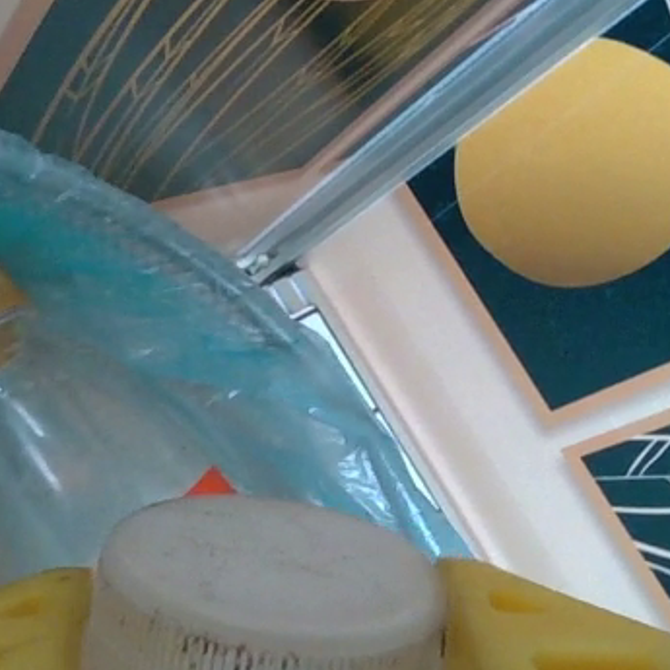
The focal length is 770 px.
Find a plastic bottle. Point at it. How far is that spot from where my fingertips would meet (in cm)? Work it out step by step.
Where the fingertips would meet: pixel (252, 604), depth: about 9.4 cm
Plastic bottle: pixel (265, 649), depth: about 7.2 cm
Forward = object depth - fingertip depth = 7.2 - 9.4 = -2.2 cm
Right of the fingertips: about 0.1 cm
Down from the fingertips: about -0.4 cm
Straight-line distance = sqrt(forward^2 + right^2 + down^2) = sqrt((-2.2)^2 + 0.1^2 + (-0.4)^2) = 2.2 cm
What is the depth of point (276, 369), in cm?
20.3
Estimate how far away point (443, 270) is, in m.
0.631
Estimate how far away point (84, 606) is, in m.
0.088
